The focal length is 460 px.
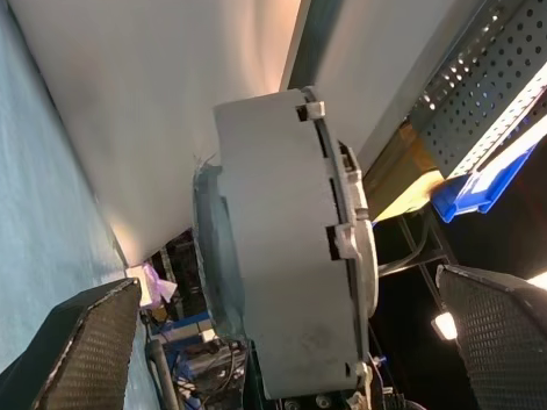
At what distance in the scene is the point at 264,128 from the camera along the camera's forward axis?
0.114 m

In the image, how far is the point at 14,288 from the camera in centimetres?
26.0

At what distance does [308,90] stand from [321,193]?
0.107ft

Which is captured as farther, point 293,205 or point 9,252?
point 9,252

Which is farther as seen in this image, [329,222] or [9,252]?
[9,252]

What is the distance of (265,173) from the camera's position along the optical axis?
108 millimetres

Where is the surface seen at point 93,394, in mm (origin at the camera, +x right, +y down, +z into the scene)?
(-30, 32, 74)

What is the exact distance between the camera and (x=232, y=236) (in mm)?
106

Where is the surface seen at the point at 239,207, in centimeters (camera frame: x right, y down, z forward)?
(-0.8, 0.1, 10.6)

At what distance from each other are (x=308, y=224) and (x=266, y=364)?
3.8 centimetres

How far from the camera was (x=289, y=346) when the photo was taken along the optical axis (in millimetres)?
112

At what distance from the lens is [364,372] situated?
0.401 ft

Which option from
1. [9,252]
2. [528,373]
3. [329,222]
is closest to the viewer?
[528,373]

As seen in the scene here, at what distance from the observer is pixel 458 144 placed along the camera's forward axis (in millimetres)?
847

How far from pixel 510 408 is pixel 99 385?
7.3 centimetres

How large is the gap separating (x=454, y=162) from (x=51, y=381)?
0.893 meters

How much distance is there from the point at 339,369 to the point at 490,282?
4.8 centimetres

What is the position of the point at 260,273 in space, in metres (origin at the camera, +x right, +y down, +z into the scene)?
(-0.003, 0.016, 0.105)

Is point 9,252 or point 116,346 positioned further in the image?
point 9,252

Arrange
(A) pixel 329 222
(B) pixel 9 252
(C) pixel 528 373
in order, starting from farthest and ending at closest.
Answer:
(B) pixel 9 252, (A) pixel 329 222, (C) pixel 528 373

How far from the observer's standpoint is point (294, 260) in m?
0.105

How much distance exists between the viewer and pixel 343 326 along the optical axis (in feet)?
0.367
